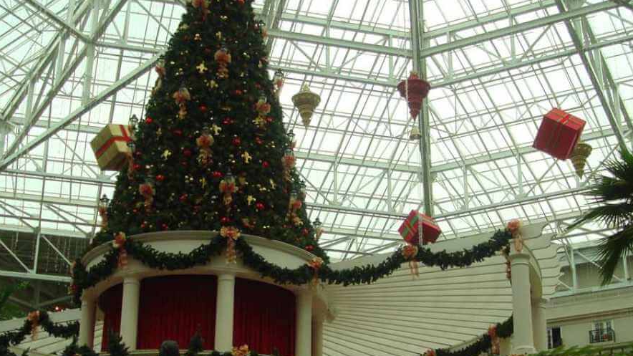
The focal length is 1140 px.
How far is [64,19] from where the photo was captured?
109 feet

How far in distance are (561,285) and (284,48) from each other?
16.7m

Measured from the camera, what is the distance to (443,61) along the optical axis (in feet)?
134

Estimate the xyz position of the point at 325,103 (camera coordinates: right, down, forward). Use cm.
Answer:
(34, -285, 4351)

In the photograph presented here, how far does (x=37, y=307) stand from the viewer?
4576 cm

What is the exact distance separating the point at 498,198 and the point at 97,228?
16816 mm

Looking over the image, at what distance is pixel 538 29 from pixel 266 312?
2046cm

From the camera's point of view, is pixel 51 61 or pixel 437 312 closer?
pixel 437 312

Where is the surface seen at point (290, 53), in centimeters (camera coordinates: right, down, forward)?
(-92, -440, 4014)

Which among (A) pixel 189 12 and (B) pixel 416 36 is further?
(B) pixel 416 36

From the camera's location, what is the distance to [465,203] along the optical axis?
4482 centimetres

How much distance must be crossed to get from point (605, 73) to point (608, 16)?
1.86 metres

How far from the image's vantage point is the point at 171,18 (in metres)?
38.0

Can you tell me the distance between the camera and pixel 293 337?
22.1m

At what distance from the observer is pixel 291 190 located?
22729 millimetres

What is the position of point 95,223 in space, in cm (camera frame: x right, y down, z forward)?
(-839, 171, 4300)

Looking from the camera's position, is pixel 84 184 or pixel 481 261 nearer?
pixel 481 261

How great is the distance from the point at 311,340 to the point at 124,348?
5409 mm

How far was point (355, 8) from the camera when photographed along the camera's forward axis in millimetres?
39370

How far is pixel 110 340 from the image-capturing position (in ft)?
59.9

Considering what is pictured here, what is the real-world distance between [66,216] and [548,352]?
30157mm

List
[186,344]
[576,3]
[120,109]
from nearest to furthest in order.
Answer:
[186,344]
[576,3]
[120,109]

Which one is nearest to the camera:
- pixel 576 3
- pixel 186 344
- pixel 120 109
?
pixel 186 344
